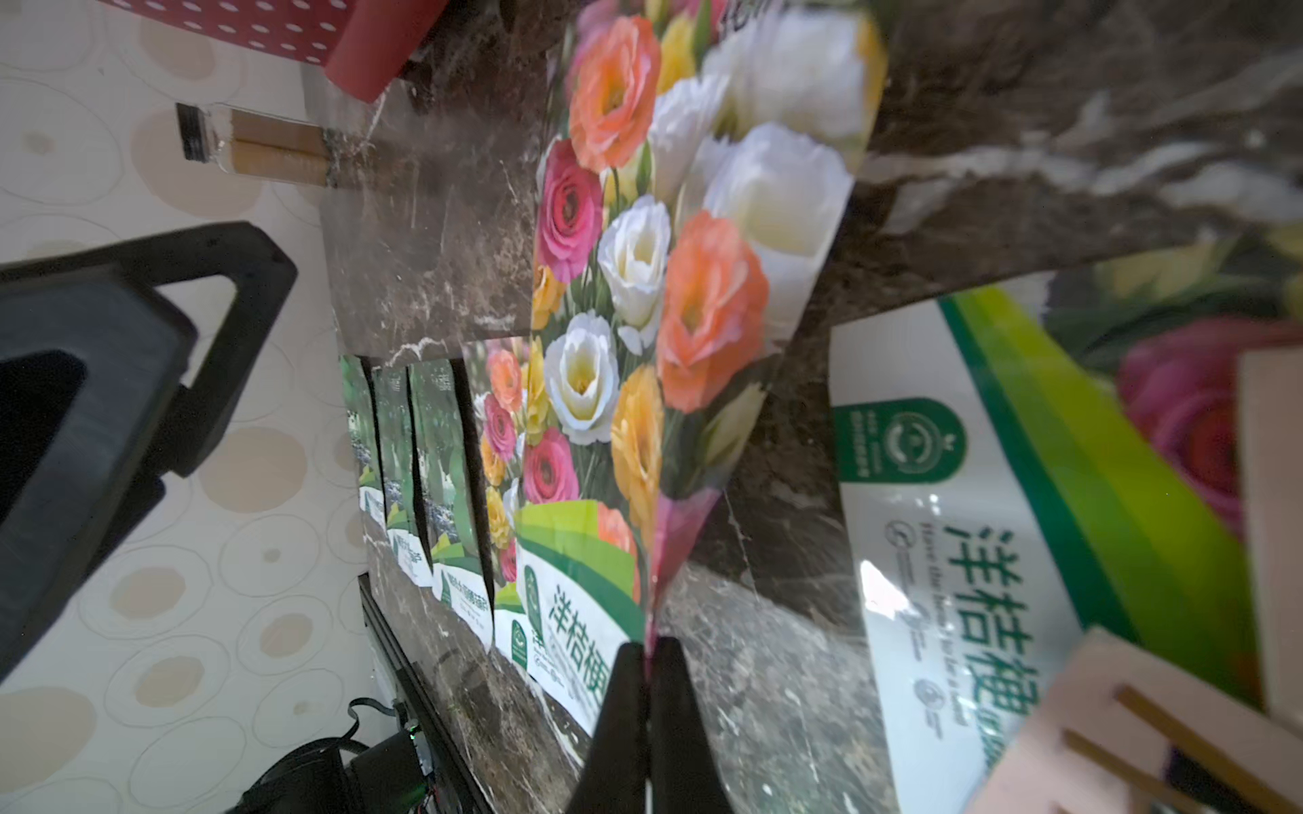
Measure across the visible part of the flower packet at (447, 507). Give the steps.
Physical size ~ 17.4 cm
Edges: (426, 362), (465, 621)
Size in the image = sqrt((465 - 426)**2 + (621 - 362)**2) = 262 px
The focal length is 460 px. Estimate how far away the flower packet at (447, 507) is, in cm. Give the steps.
Distance = focal length * physical size / size in the image = 460 * 17.4 / 262 = 30.5 cm
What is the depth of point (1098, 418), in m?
0.075
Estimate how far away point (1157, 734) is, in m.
0.073
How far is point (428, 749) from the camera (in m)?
0.438
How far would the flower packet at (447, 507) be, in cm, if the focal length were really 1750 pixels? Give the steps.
Distance = focal length * physical size / size in the image = 1750 * 17.4 / 262 = 116.2 cm
